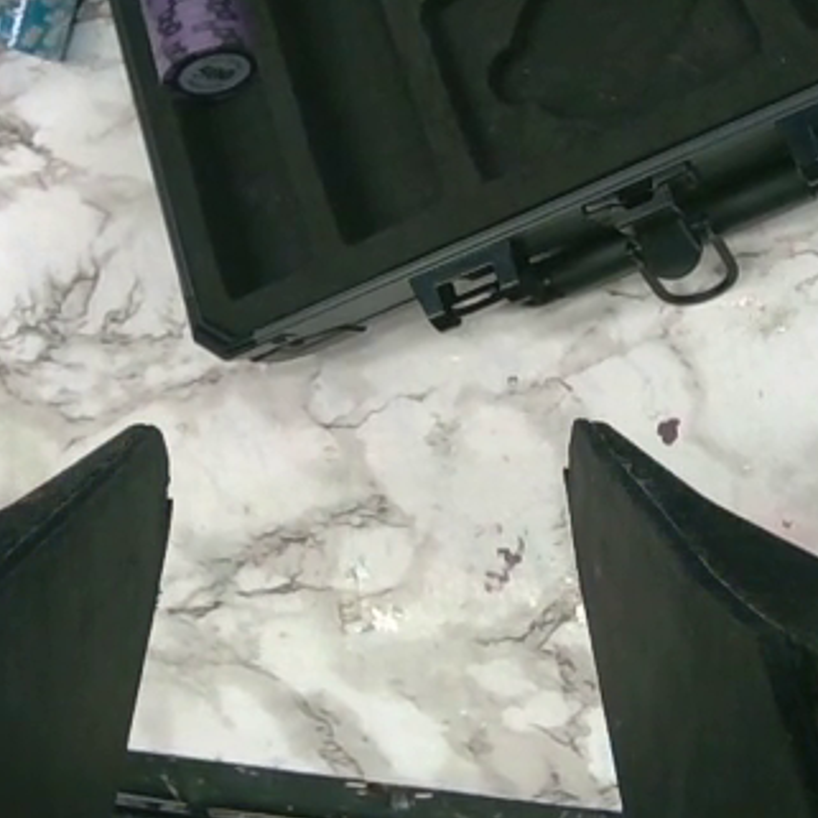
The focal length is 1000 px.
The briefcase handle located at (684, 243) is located 191 mm from the end effector's fingertips.
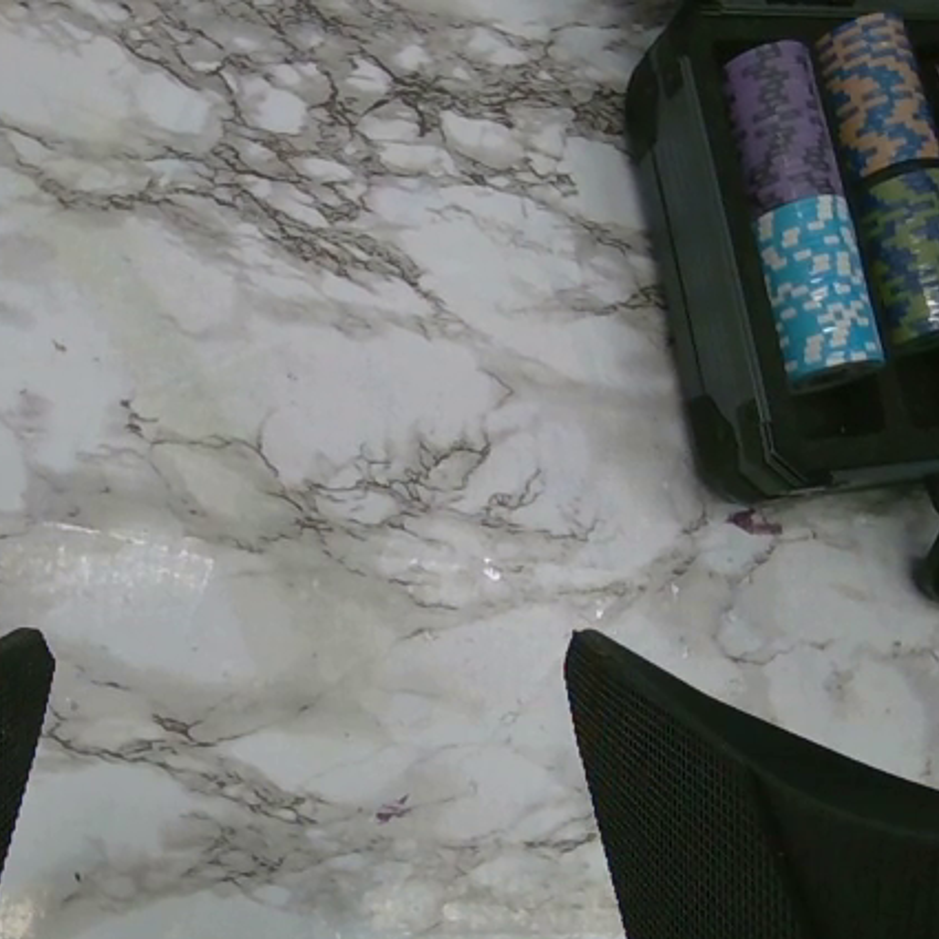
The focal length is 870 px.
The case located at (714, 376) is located 276 mm from the end effector's fingertips.
